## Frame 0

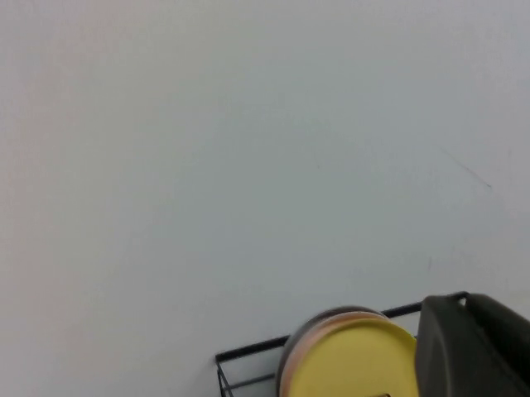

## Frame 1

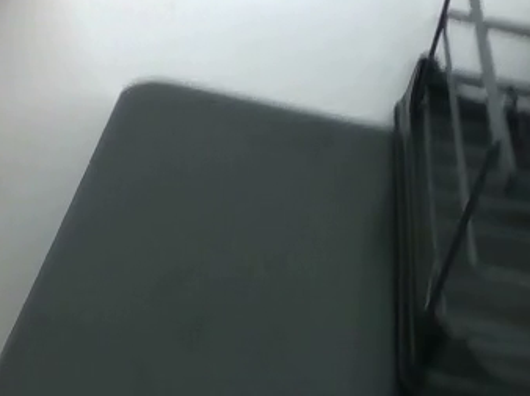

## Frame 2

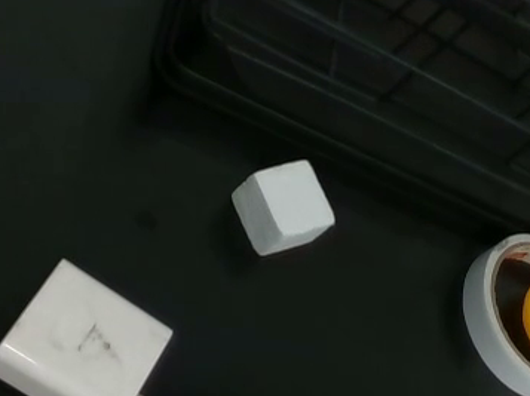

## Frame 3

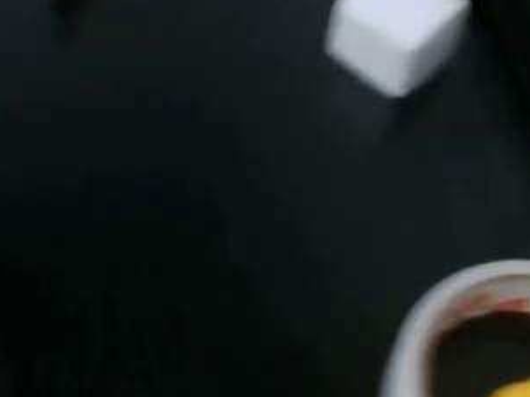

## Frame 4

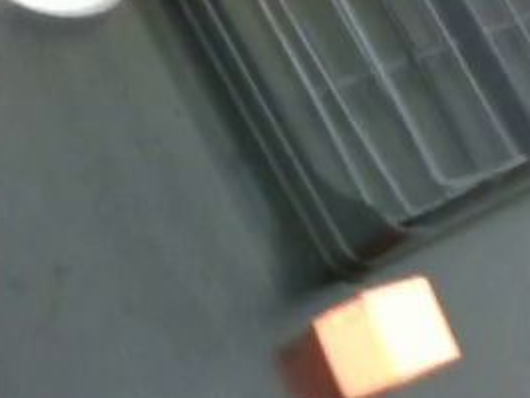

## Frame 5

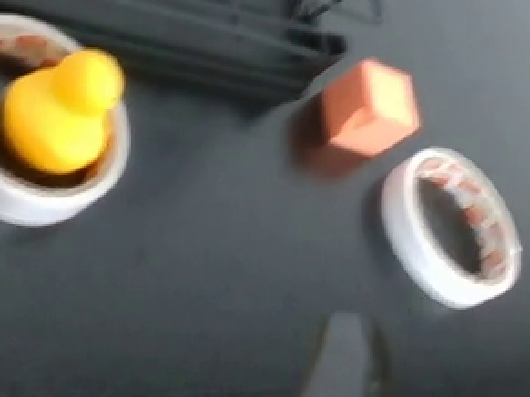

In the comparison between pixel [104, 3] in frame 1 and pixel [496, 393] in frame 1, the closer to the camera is pixel [496, 393] in frame 1.
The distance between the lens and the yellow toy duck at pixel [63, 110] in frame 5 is 47cm.
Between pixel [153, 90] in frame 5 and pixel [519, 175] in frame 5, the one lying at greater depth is pixel [519, 175] in frame 5.
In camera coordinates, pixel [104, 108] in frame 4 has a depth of 50cm.
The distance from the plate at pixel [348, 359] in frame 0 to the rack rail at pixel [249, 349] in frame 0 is 16cm.
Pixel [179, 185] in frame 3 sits 35cm from the camera.
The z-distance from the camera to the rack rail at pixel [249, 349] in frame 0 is 73cm.
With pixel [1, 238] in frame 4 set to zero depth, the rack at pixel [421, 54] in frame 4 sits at 16cm.
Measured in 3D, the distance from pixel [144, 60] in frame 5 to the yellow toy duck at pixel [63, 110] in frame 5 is 9cm.
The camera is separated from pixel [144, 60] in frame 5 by 55cm.
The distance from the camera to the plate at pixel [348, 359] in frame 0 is 65cm.
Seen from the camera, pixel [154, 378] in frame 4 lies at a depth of 47cm.
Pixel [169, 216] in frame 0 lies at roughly 67cm from the camera.
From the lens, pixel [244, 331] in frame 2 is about 42cm away.
